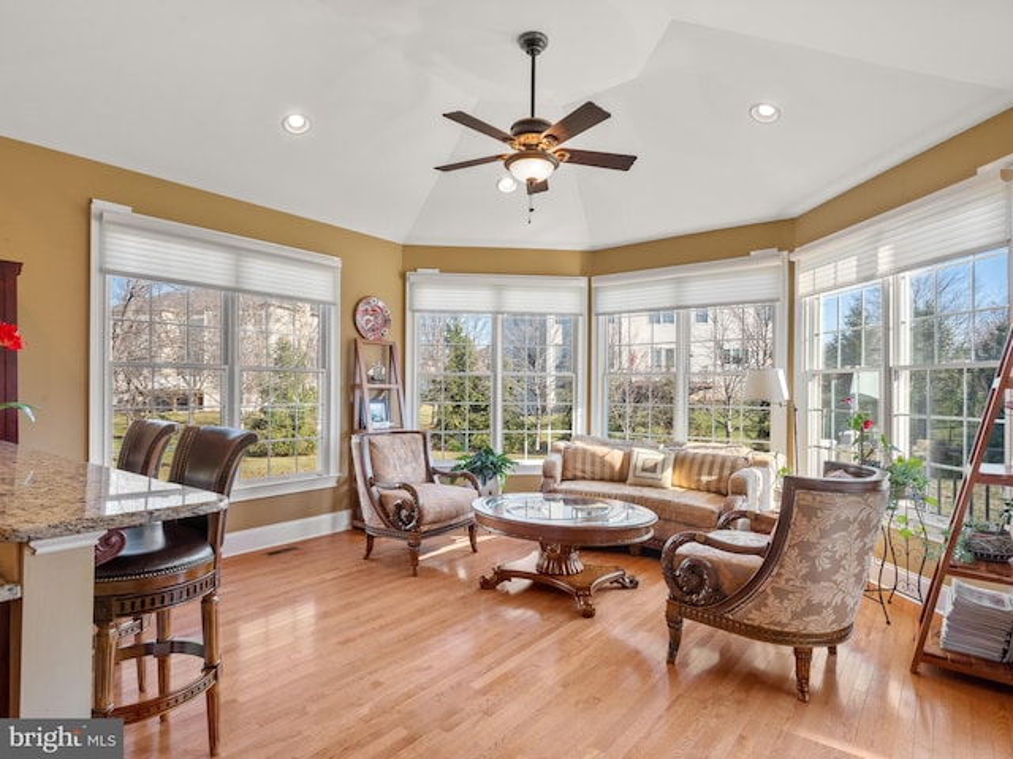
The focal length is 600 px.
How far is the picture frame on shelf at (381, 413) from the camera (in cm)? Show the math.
Opposite edges: (377, 398), (383, 429)
Real size ≈ 29.7 cm
Apparent size = sqrt((383 - 377)^2 + (429 - 398)^2) = 32 px
Depth = focal length * real size / apparent size = 600 * 29.7 / 32 = 556.9 cm
